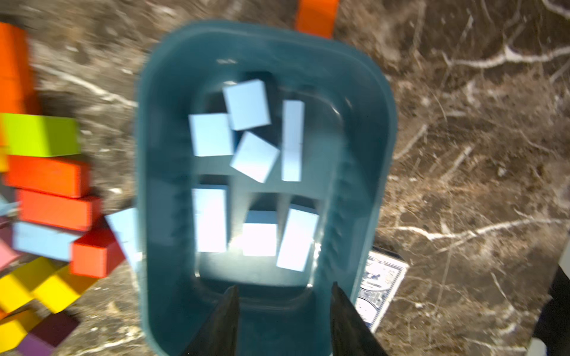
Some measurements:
Q: Let's figure out how wide the blue block located at (244, 95) is. I need it in mm.
A: 31mm
Q: Between the orange block located at (54, 210) and the red-orange block located at (98, 255), what's the distance? I need it in mm.
A: 57mm
Q: Tell me how far into the scene the orange block located at (54, 210) sits, measured from the camera. I need it in mm.
A: 183mm
